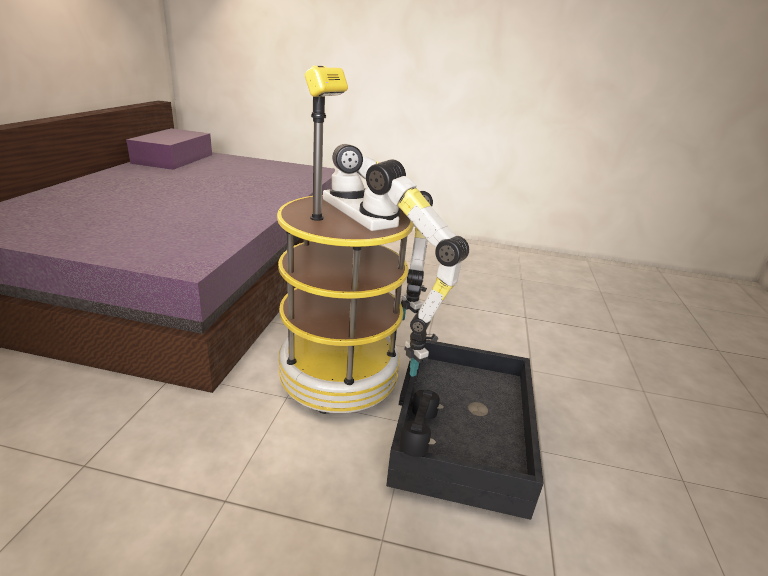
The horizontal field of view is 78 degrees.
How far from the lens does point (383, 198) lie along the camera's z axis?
184.2 centimetres

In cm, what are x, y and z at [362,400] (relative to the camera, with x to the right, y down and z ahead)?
(-9.8, 51.3, 214.6)

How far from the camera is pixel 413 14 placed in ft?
11.952

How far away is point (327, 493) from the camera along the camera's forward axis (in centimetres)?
182.9

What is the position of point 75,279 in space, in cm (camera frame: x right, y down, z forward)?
(-142.1, -3.9, 216.9)

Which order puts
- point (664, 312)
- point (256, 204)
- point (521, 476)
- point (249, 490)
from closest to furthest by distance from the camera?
point (521, 476) → point (249, 490) → point (256, 204) → point (664, 312)

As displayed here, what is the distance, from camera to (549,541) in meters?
1.724

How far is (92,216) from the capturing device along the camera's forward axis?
2.602 m

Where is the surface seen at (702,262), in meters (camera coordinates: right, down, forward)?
(2.719, -0.218, 4.021)

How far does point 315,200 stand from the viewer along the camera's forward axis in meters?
1.889

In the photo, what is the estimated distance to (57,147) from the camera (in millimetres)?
3023

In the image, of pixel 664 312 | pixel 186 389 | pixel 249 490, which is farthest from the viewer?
pixel 664 312

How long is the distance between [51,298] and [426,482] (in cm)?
196.4

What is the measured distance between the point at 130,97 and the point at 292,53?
1357 mm

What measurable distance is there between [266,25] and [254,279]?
2.476m

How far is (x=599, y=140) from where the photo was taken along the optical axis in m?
3.767

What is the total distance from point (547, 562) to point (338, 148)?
5.868ft

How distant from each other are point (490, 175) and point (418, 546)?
315.1cm

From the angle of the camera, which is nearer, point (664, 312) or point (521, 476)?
point (521, 476)

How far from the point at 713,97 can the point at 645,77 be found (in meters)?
0.512

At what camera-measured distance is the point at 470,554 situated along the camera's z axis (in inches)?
65.19

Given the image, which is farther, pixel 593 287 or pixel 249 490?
pixel 593 287

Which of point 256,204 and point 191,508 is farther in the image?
point 256,204
